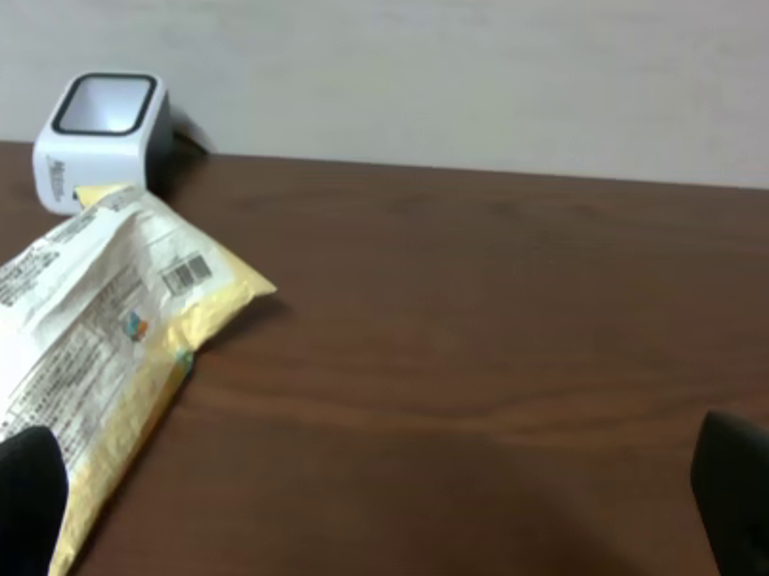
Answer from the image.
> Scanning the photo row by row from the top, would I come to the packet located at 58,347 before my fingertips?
Yes.
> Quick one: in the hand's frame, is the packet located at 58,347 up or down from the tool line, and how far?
81 mm down.
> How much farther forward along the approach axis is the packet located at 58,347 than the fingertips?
158 mm.
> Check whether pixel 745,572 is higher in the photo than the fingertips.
No.
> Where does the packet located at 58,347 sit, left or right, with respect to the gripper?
Left.
